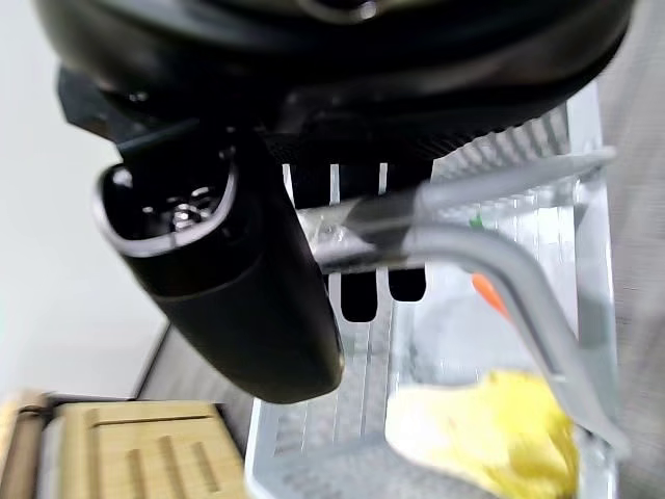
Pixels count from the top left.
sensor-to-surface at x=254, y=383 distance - 3.0 inches
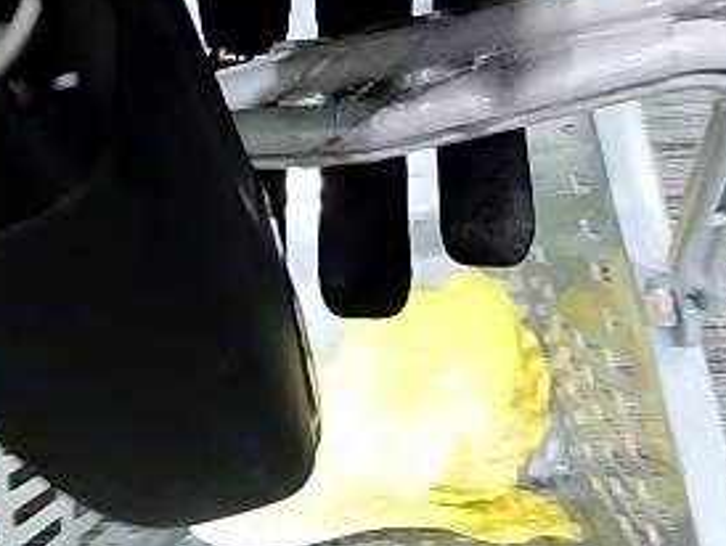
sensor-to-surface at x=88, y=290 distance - 2.5 inches
